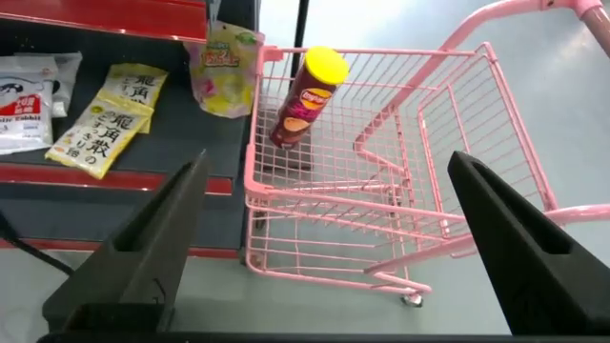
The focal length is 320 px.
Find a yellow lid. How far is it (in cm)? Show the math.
Location: (327, 66)
Opposite edges: (305, 54), (347, 75)
Apparent size = sqrt((347 - 305)^2 + (75 - 54)^2) = 47 px
Physical size: about 6.9 cm
Depth = focal length * physical size / apparent size = 320 * 6.9 / 47 = 47.0 cm
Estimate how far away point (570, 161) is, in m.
1.700
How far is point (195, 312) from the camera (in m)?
1.016
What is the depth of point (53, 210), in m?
0.985
